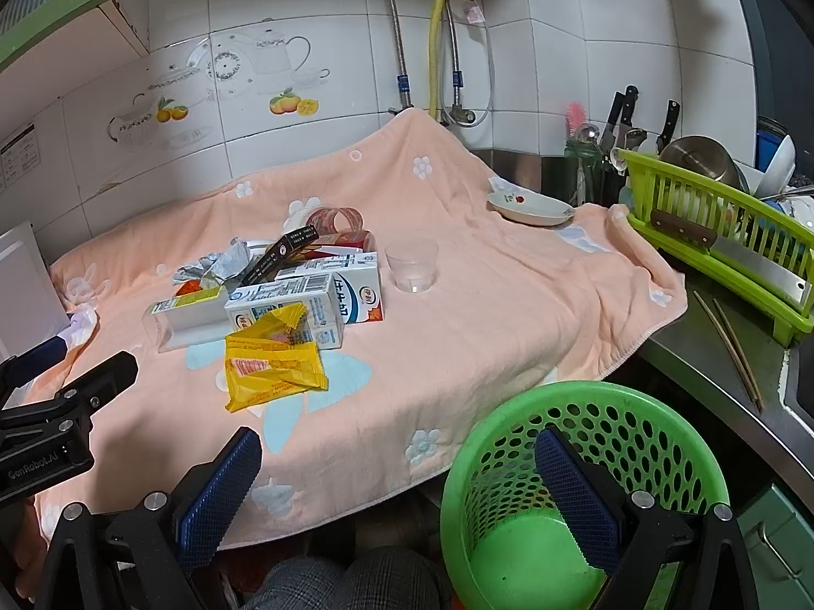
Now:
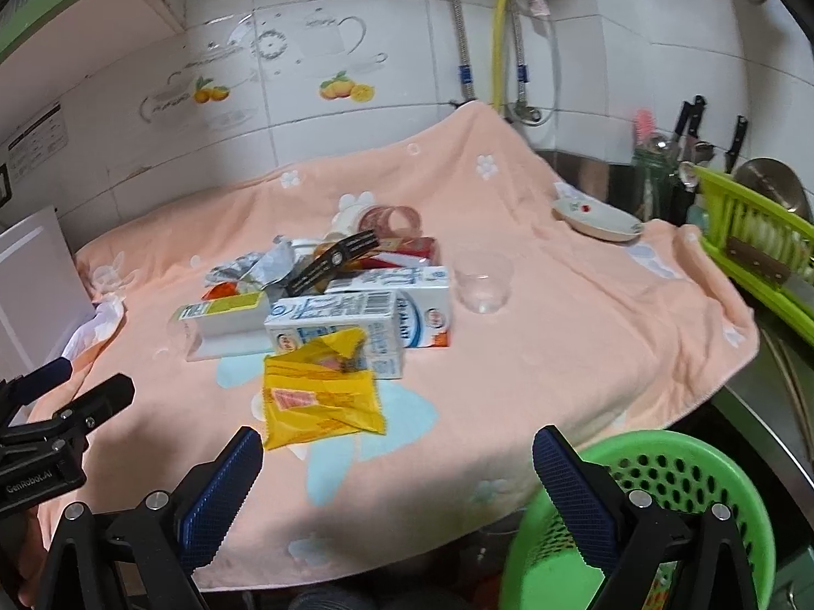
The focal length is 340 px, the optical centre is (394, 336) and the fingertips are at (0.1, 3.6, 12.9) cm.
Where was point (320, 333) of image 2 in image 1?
[270, 309]
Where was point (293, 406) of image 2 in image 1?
[250, 371]
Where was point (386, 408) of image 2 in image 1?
[328, 370]
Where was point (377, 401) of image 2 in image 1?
[320, 365]
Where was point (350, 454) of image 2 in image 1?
[299, 409]
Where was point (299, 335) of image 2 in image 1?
[253, 314]
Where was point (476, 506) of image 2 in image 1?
[417, 457]
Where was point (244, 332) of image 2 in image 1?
[208, 324]
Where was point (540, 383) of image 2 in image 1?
[464, 344]
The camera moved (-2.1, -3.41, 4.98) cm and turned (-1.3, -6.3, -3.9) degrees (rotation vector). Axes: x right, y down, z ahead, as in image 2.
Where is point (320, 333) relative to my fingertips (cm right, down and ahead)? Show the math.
In image 1: (270, 309)
Lens distortion: small
With the camera's turn undone = (270, 309) rotated by (1.3, 6.3, 3.9) degrees = (313, 295)
Parallax in y = 295 − 333 = -38 px
Pixels from centre = 295 − 336 = -41 px
Depth = (focal length × move down − pixels from centre × move ahead) / parallax = (340 × (-3.41) − (-41) × 4.98) / (-38) = (-1159.4 − (-204.18)) / (-38) = -955.22 / (-38) = 25.1 cm
Right of the camera = (x − centre x) × depth / focal length = (320 − 394) × 25.1 / 340 = -5.5 cm
Down from the camera = (y − centre y) × depth / focal length = (333 − 336) × 25.1 / 340 = -0.2 cm
From the fingertips = (right, down, depth) − fingertips = (-5.5, -0.2, 25.1) − (0.1, 3.6, 12.9) = (-5.6, -3.8, 12.2) cm
Is that point where the fingertips would close? no
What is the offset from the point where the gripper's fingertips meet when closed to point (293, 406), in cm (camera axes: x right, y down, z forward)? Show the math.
In image 1: (250, 371)
Lens distortion: small
With the camera's turn undone = (250, 371) rotated by (1.3, 6.3, 3.9) degrees = (291, 354)
Parallax in y = 354 − 406 = -52 px
Pixels from centre = 354 − 336 = 18 px
Depth = (focal length × move down − pixels from centre × move ahead) / parallax = (340 × (-3.41) − 18 × 4.98) / (-52) = (-1159.4 − 89.64) / (-52) = -1249.04 / (-52) = 24.0 cm
Right of the camera ≈ -7.5 cm
Down from the camera ≈ 5.2 cm
From the fingertips = (right, down, depth) − fingertips = (-7.5, 5.2, 24.0) − (0.1, 3.6, 12.9) = (-7.6, 1.6, 11.1) cm
Is that point where the fingertips would close? no
